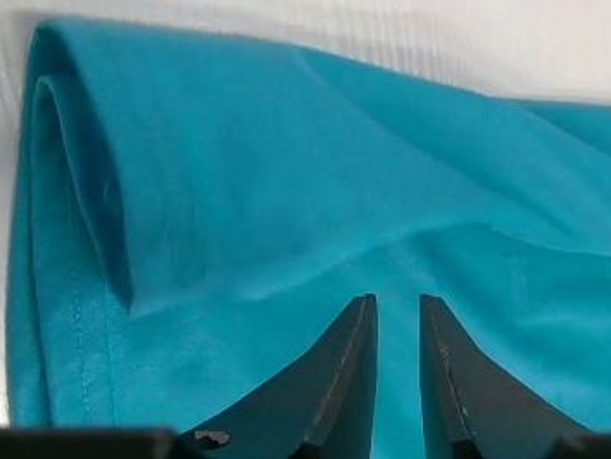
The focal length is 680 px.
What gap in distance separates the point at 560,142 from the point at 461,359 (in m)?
0.200

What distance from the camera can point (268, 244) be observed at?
20.5 centimetres

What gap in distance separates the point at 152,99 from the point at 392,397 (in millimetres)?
160

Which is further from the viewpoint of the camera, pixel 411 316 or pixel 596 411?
pixel 596 411

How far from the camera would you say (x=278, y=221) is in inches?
8.15

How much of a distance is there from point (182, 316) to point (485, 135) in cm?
12.8

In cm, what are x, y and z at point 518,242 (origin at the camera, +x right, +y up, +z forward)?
(10.0, -0.6, 30.9)

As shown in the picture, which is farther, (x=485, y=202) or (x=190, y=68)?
(x=485, y=202)

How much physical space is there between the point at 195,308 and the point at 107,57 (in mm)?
84

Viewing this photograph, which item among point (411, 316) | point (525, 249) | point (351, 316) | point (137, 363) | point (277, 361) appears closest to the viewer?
point (351, 316)

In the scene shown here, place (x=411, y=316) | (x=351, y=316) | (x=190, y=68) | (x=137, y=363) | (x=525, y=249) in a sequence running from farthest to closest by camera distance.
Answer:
(x=525, y=249), (x=411, y=316), (x=137, y=363), (x=190, y=68), (x=351, y=316)

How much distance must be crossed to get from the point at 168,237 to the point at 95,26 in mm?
60

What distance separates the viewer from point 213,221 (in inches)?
7.81

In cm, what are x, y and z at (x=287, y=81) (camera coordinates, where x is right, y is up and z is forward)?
(-0.5, 4.5, 21.2)

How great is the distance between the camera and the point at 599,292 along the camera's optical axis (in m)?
0.351

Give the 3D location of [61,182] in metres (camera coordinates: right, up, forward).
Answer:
(-0.067, 0.013, 0.200)

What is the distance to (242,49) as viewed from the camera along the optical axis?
0.208 m

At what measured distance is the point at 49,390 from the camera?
20.8cm

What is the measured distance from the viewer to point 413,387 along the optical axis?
28.8 centimetres

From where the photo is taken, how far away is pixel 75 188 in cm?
19.5

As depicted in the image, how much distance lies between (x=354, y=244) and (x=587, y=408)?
0.753 feet

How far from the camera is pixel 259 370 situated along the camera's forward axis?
0.808 ft

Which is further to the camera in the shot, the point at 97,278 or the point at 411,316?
the point at 411,316
